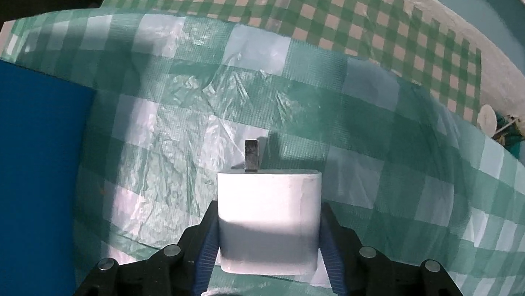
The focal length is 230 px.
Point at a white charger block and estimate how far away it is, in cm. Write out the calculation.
Position in the image: (268, 210)
Opposite edges: (219, 222), (319, 222)
Apparent size = 319 − 219 = 100 px
Actual size ≈ 4.5 cm
Depth = focal length × actual size ÷ apparent size = 230 × 4.5 ÷ 100 = 10.3 cm
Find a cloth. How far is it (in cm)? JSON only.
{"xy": [421, 185], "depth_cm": 12.1}
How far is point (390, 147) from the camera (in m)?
0.12
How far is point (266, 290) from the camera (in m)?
0.13
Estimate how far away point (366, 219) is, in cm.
12.3
